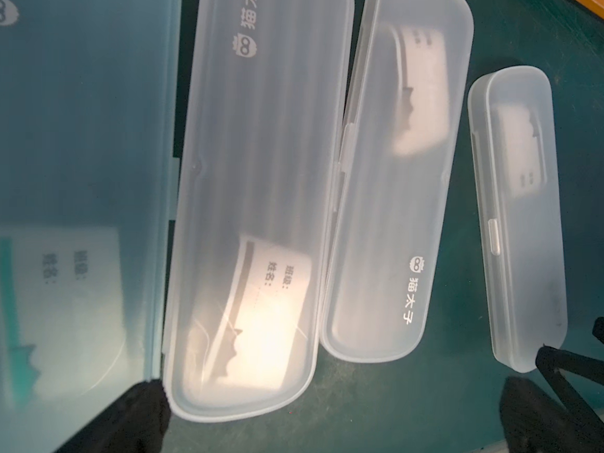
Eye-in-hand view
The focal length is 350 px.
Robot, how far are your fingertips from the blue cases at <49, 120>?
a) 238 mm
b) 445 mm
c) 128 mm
c)
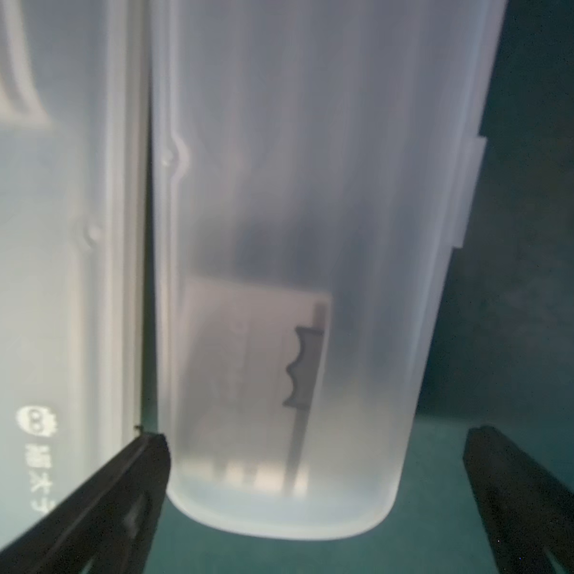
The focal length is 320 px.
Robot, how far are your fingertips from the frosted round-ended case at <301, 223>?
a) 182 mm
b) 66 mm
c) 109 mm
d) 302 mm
b)
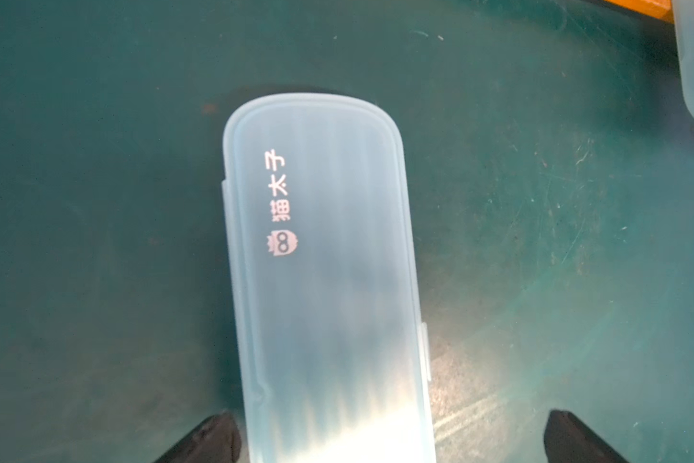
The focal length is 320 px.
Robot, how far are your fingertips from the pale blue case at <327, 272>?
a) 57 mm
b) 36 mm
a)
